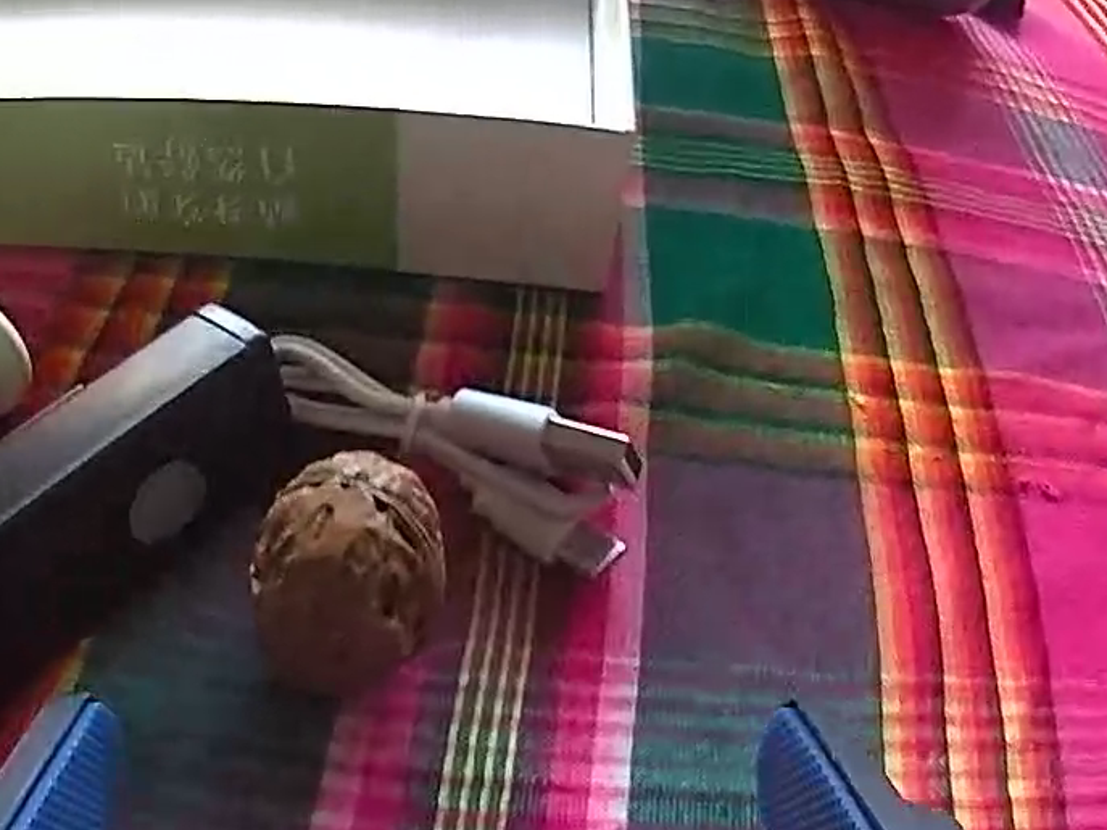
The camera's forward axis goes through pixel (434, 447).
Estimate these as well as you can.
(1) Assuming the axes x forward, y right, z up, what is the location of the brown wrinkled walnut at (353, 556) in cm relative to the camera?
Solution: (10.9, -0.9, -1.2)
